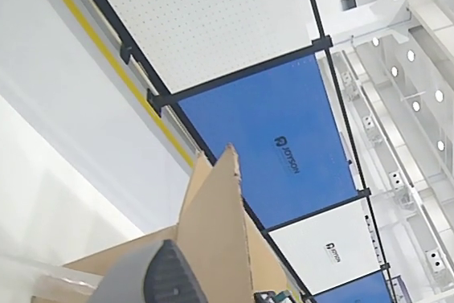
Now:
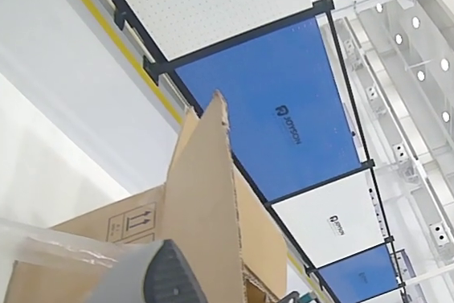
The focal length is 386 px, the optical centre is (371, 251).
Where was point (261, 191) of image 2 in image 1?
[259, 219]
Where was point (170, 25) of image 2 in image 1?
[175, 60]
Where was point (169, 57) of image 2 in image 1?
[172, 90]
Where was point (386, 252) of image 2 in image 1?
[381, 279]
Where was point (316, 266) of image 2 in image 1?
[312, 293]
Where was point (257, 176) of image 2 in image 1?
[255, 204]
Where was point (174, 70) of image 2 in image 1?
[177, 102]
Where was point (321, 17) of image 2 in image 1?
[320, 53]
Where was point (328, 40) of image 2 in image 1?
[325, 72]
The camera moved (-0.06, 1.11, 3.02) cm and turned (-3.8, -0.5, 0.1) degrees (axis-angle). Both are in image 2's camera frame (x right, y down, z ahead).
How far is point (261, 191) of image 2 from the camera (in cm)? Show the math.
In image 1: (259, 219)
Lens distortion: small
Without the rotation = (259, 219) rotated by (3.8, 0.5, -0.1) degrees = (262, 193)
Disparity in y = 193 - 191 = 2 px, too small to triangulate
Estimated depth ≈ 337.5 cm
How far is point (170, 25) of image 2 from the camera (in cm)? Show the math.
In image 1: (175, 60)
Lens distortion: too large to triangulate
Estimated depth ≈ 211.6 cm
